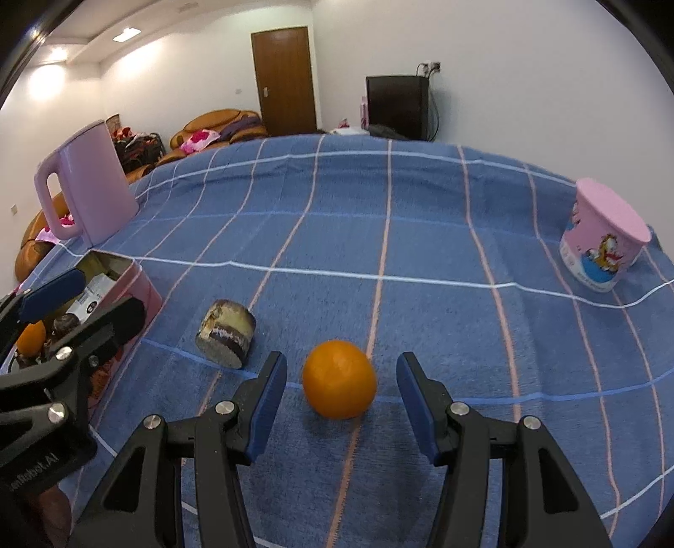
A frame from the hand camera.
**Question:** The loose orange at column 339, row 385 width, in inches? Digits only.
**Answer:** 1.4

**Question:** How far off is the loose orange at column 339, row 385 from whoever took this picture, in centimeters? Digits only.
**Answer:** 10.8

